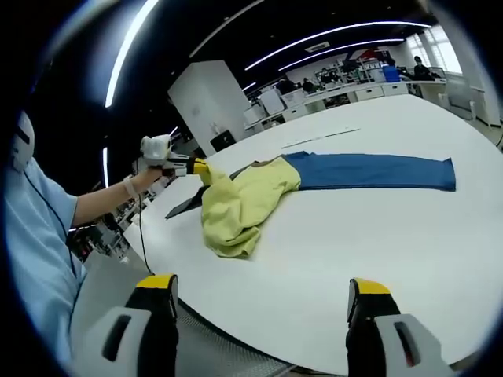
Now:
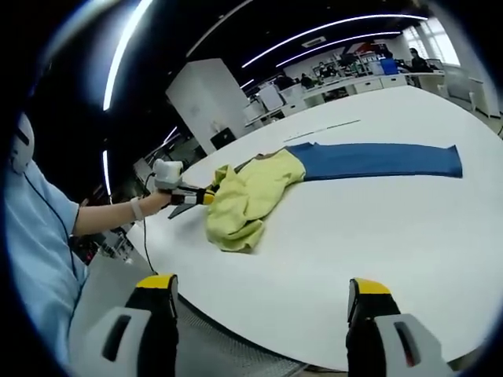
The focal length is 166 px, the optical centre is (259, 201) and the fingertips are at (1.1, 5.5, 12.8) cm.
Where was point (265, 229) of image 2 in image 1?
[260, 236]
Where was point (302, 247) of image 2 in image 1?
[296, 254]
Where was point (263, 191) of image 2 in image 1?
[259, 198]
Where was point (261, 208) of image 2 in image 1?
[257, 215]
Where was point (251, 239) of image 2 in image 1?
[247, 245]
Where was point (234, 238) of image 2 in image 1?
[231, 244]
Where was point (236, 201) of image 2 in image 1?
[233, 208]
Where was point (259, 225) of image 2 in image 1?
[255, 232]
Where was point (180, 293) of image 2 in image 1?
[178, 293]
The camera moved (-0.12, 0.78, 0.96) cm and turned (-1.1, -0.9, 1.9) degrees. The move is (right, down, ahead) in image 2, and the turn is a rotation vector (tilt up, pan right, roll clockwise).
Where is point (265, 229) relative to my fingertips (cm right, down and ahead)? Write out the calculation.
Same point in image 1: (260, 236)
Lens distortion: small
Without the rotation = (260, 236) rotated by (1.1, 0.9, -1.9) degrees = (264, 233)
Parallax in y = 233 − 229 = 4 px, too small to triangulate
Estimated depth ≈ 25.6 cm
Right of the camera ≈ 0.8 cm
Down from the camera ≈ 4.5 cm
From the fingertips = (right, down, depth) − fingertips = (0.8, 4.5, 25.6) − (1.1, 5.5, 12.8) = (-0.3, -1.0, 12.8) cm
If I closed now, would that point be between the fingertips? no
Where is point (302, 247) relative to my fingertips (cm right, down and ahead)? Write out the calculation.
Same point in image 1: (296, 254)
Lens distortion: small
Without the rotation = (296, 254) rotated by (1.1, 0.9, -1.9) degrees = (300, 249)
Parallax in x = 300 − 302 = -2 px, too small to triangulate
Estimated depth ≈ 19.2 cm
Right of the camera ≈ 5.2 cm
Down from the camera ≈ 5.6 cm
From the fingertips = (right, down, depth) − fingertips = (5.2, 5.6, 19.2) − (1.1, 5.5, 12.8) = (4.1, 0.1, 6.4) cm
If I closed now, would that point be between the fingertips? no
